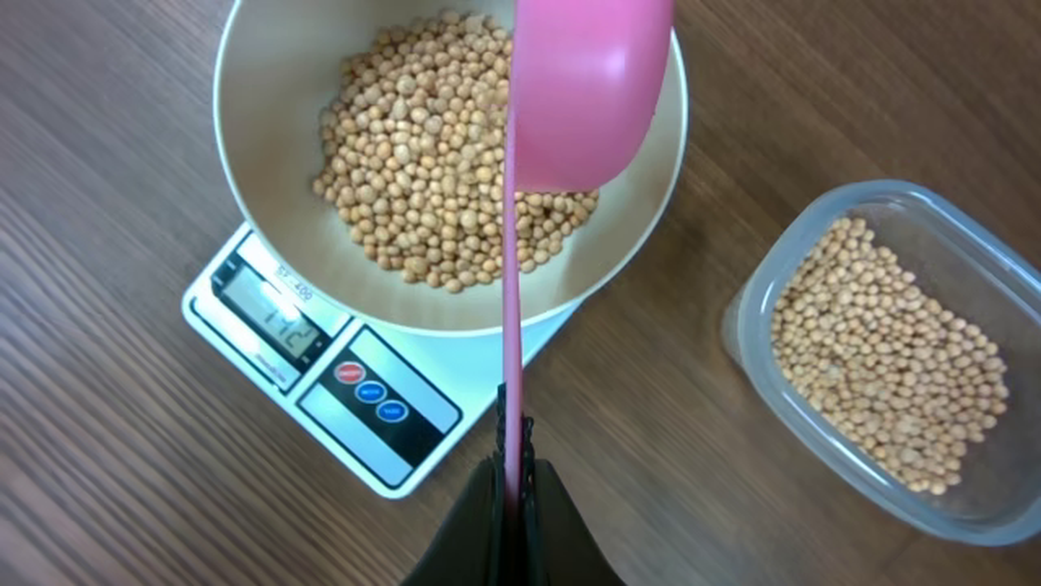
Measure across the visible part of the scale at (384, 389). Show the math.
Physical size ≈ 15.2 cm
Edge pixels: (233, 236), (463, 435)
Apparent size = √((463 - 233)² + (435 - 236)²) = 304 px
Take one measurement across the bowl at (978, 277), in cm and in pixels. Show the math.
Physical size ≈ 11.9 cm
Edge pixels: (841, 474), (1010, 249)
Apparent size = √((1010 - 841)² + (474 - 249)²) = 281 px
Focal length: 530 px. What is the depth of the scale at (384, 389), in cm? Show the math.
Distance from the camera = focal length · physical size / apparent size = 530 · 15.2 / 304 = 26.5 cm
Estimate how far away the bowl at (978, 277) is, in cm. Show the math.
Distance from the camera = focal length · physical size / apparent size = 530 · 11.9 / 281 = 22.4 cm
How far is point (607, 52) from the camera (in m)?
0.112
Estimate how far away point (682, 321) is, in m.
0.292
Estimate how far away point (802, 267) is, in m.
0.251
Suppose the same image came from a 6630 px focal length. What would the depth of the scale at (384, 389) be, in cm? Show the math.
Distance from the camera = focal length · physical size / apparent size = 6630 · 15.2 / 304 = 331.5 cm
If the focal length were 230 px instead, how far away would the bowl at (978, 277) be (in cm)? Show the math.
Distance from the camera = focal length · physical size / apparent size = 230 · 11.9 / 281 = 9.7 cm
